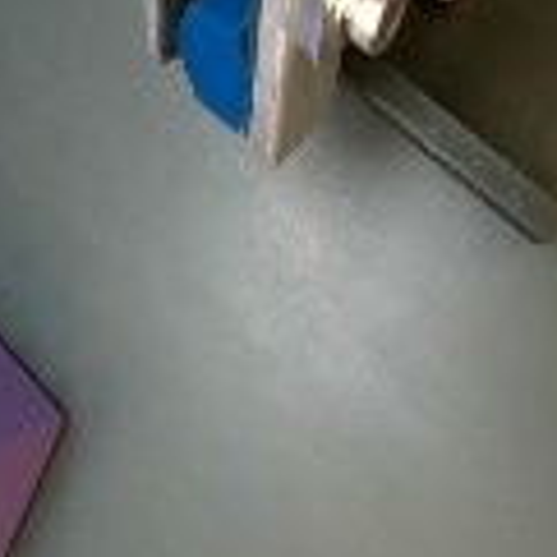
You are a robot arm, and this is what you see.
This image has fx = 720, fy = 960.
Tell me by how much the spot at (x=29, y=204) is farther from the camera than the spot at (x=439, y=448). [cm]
3.3 centimeters

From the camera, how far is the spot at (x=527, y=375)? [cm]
20.5 centimeters

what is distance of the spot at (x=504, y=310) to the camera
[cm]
20.5 centimeters

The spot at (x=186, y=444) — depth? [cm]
23.1 centimeters

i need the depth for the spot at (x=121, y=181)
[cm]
23.4 centimeters

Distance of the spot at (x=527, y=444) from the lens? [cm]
20.5 centimeters

